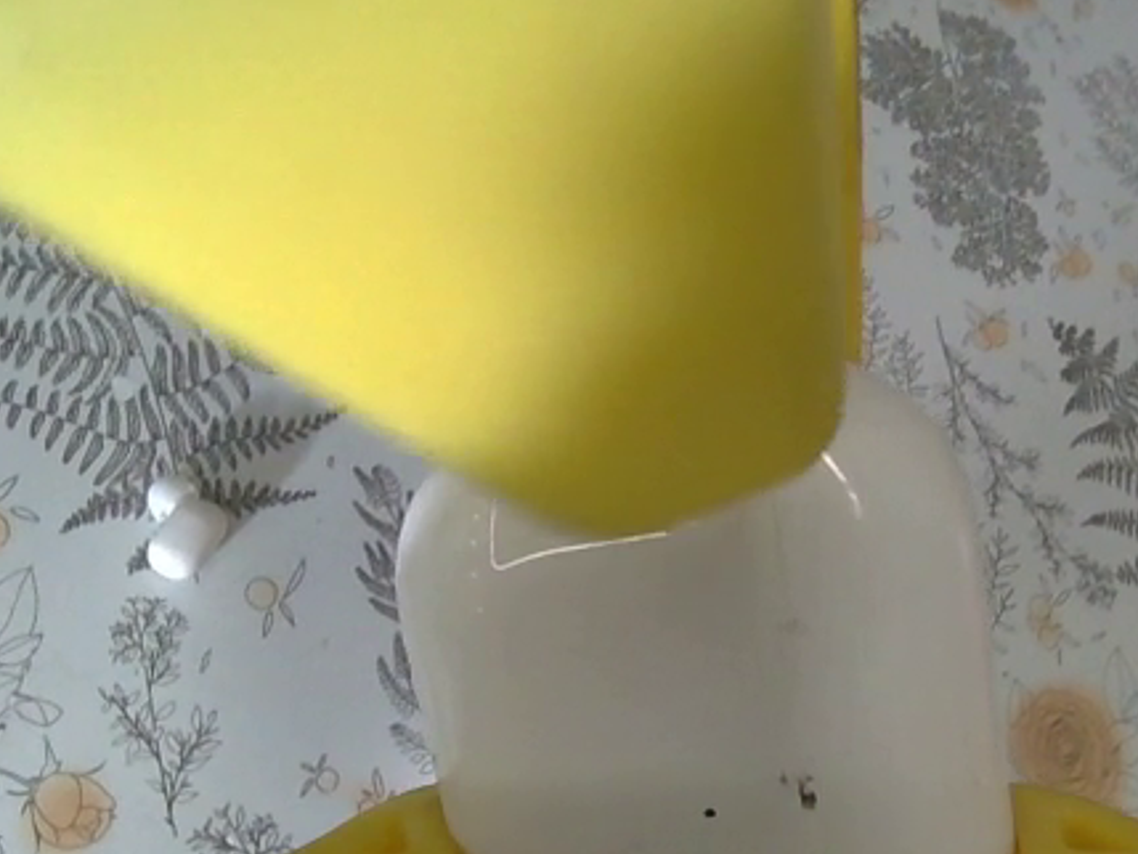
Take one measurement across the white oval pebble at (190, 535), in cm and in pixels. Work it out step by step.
Actual span: about 2.1 cm
Opposite edges: (159, 574), (214, 506)
Apparent span = sqrt((214 - 159)^2 + (574 - 506)^2) = 87 px
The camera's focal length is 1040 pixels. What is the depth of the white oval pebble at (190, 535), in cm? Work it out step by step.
Distance from the camera = focal length * actual span / apparent span = 1040 * 2.1 / 87 = 25.1 cm
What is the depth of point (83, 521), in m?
0.266
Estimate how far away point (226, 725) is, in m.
0.263
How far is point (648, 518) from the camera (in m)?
0.068
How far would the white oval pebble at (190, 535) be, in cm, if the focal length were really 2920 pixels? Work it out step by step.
Distance from the camera = focal length * actual span / apparent span = 2920 * 2.1 / 87 = 70.5 cm
